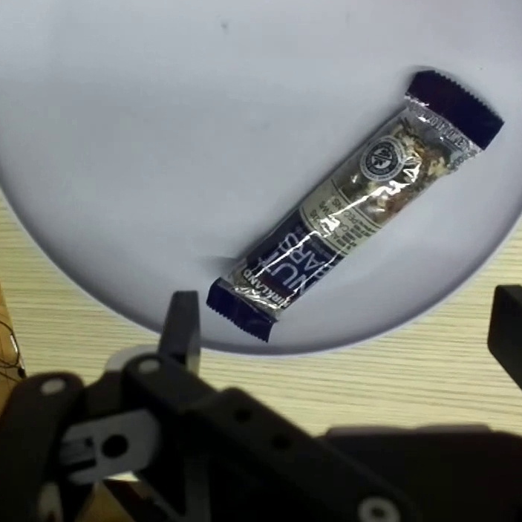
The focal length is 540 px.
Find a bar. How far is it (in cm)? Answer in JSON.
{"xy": [334, 215], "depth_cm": 25.2}
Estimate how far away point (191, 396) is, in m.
0.101
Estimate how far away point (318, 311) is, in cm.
29.8
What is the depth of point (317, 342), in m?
0.305
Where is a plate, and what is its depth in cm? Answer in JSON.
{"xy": [119, 157], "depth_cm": 27.3}
